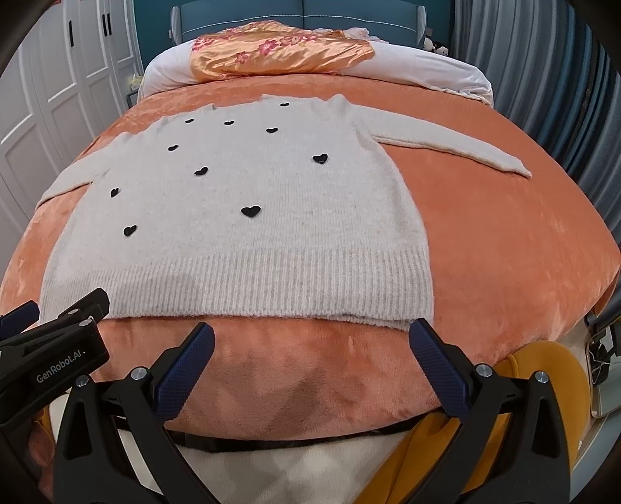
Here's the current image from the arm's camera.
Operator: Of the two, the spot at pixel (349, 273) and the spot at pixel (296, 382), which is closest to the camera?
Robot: The spot at pixel (296, 382)
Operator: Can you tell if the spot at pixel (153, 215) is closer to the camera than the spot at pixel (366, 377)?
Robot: No
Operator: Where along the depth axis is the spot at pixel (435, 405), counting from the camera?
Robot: 15.1 centimeters
